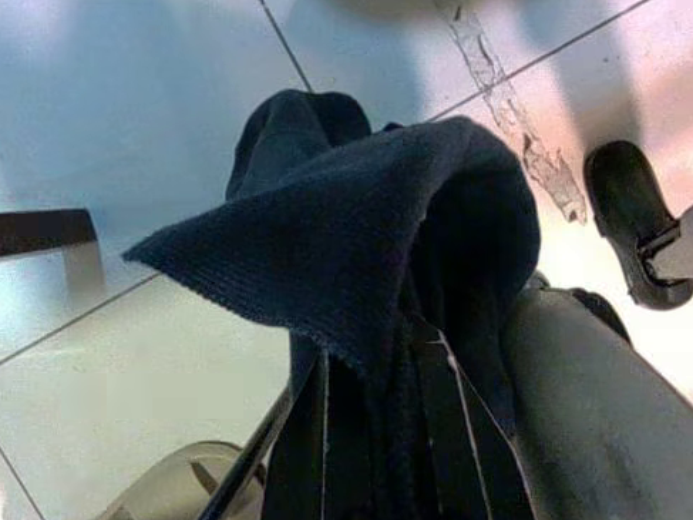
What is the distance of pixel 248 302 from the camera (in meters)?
0.07

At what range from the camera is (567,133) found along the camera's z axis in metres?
0.64

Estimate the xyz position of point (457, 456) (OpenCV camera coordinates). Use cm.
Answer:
(1.3, 2.4, 7.0)

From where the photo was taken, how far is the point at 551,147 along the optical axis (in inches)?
25.34

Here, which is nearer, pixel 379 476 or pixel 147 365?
pixel 379 476

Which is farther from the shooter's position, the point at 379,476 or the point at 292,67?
the point at 292,67

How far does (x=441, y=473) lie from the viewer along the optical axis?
6.9 centimetres

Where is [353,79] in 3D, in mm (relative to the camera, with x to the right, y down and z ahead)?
(7, -201, 646)

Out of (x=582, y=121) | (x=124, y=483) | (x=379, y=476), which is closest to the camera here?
(x=379, y=476)

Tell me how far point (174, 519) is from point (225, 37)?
577 millimetres

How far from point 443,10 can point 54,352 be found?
62.6 cm

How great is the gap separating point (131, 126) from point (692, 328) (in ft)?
2.27

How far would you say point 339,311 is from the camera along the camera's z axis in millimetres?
75

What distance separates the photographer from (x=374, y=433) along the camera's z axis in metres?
0.07

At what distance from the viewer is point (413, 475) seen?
7.2 centimetres

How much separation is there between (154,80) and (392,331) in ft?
2.20

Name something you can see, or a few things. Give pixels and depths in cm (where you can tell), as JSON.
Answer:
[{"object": "dark knitted cloth", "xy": [364, 231], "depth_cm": 7.9}, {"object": "tiled floor", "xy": [51, 103]}]

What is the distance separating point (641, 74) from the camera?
62.7 cm
